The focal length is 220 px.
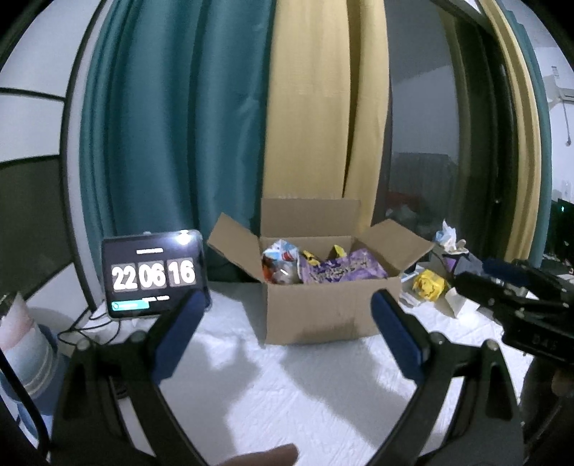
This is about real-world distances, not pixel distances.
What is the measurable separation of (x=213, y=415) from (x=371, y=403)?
0.234m

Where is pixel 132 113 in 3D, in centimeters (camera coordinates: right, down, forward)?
(-35.1, -27.2, 35.9)

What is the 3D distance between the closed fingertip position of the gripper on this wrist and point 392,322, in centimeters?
6.6

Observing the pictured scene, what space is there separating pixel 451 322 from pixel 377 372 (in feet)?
0.842

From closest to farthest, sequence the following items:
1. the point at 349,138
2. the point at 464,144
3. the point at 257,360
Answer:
the point at 257,360
the point at 349,138
the point at 464,144

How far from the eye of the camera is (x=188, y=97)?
391mm

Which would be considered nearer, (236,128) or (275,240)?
(236,128)

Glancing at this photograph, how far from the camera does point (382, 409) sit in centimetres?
22.8

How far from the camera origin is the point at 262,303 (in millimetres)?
507

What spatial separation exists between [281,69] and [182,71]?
227 mm

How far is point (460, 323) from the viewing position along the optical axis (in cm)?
37.4

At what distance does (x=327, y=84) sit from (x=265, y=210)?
1.110 feet

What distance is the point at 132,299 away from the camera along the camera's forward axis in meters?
0.369

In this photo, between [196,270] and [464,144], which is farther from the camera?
[464,144]

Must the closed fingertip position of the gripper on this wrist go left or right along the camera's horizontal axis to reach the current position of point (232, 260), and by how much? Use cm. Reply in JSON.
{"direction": "left", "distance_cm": 8.3}

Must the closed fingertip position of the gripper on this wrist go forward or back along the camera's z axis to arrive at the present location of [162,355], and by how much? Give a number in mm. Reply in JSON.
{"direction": "back", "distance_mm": 65}

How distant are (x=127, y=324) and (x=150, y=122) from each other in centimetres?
44.4

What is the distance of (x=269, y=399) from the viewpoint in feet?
0.854

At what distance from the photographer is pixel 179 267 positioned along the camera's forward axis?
0.435m

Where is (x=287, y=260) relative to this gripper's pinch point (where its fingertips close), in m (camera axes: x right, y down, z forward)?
(0.003, 0.028, 0.360)

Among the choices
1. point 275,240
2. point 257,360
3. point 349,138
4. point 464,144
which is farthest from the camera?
point 464,144

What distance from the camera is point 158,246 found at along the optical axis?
42.2 centimetres

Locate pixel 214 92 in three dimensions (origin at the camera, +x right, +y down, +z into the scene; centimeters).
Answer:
(-14.7, -28.7, 37.1)

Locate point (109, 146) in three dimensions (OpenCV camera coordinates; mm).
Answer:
(-423, -207, 374)

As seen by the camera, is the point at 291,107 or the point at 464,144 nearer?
the point at 291,107

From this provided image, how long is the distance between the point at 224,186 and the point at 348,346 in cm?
43.7

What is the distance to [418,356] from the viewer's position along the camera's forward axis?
0.063 metres
